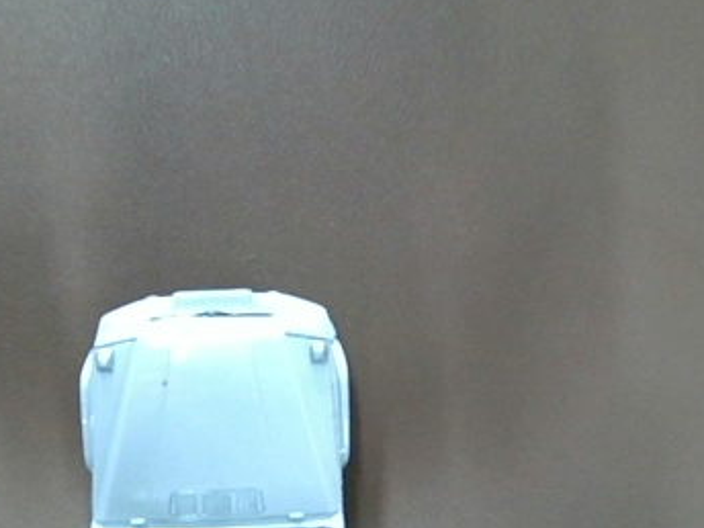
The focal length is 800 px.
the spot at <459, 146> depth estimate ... 17.4 centimetres
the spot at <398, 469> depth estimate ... 17.5 centimetres
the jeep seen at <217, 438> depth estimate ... 14.5 centimetres
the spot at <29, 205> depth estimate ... 16.4 centimetres
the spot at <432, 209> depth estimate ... 17.4 centimetres
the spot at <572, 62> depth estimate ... 17.6 centimetres
